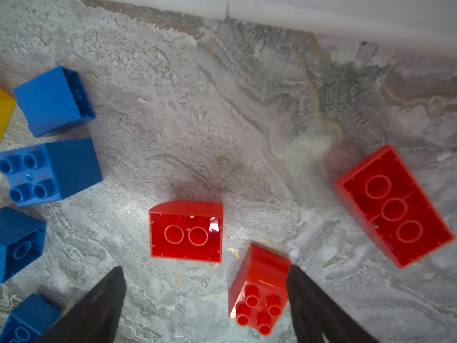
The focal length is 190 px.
(1) Determine the vertical component, in the gripper camera image, of the red brick @ x=258, y=292's offset from the gripper's pointing line.
[1] down: 4 centimeters
[2] up: 4 centimeters
Solution: 1
(2) sideways move needed to align with the red brick @ x=258, y=292?
[1] left: 4 centimeters
[2] right: 4 centimeters
Solution: 2
(3) What's the depth to the red brick @ x=258, y=292?
[1] 9 centimeters
[2] 13 centimeters
Solution: 2
